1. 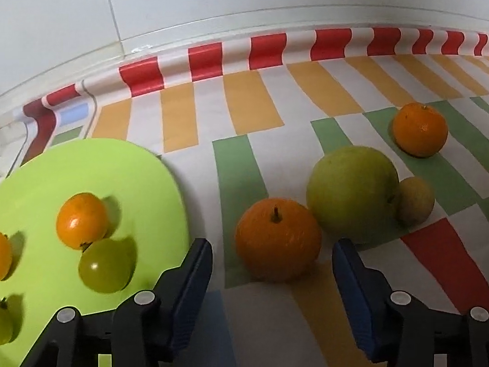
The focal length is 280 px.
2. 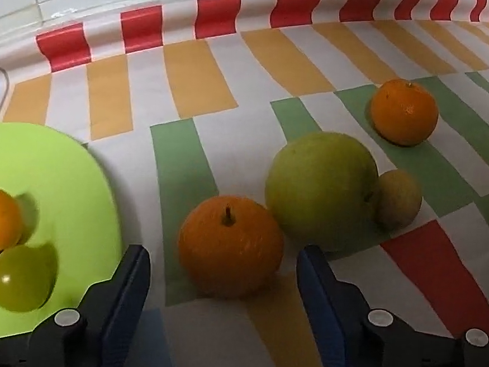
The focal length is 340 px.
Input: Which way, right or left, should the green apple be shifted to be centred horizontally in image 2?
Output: left
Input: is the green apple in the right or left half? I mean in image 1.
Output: right
